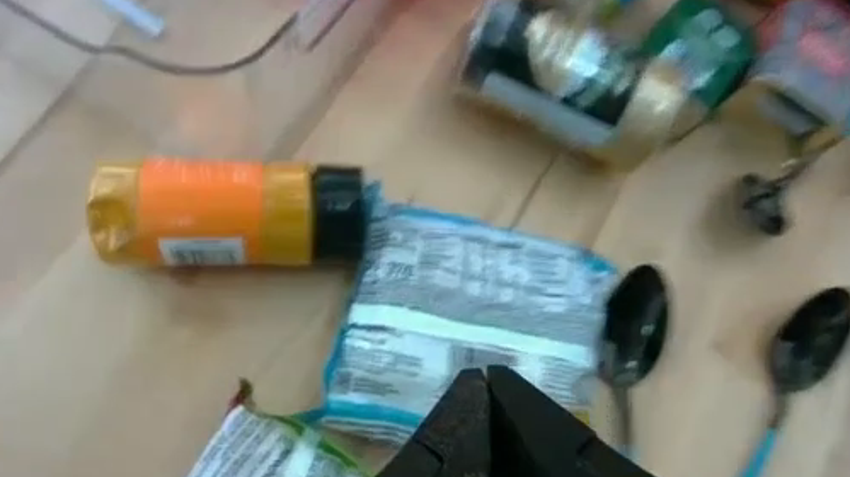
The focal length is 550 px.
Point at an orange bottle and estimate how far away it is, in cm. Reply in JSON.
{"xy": [222, 215], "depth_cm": 23.2}
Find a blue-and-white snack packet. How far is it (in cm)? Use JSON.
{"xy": [460, 319], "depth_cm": 25.1}
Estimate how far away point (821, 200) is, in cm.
37.0
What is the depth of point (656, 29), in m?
0.339
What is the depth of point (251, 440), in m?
0.216
